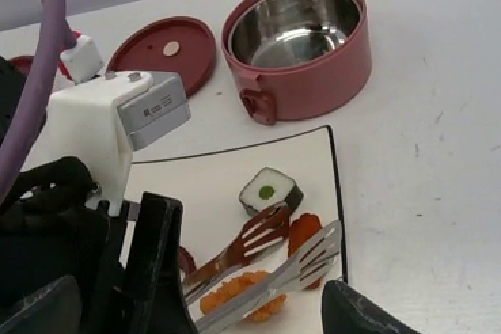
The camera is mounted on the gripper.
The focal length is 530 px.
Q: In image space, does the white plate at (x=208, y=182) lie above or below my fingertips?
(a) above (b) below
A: a
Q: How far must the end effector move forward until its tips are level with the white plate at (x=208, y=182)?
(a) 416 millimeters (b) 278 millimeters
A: b
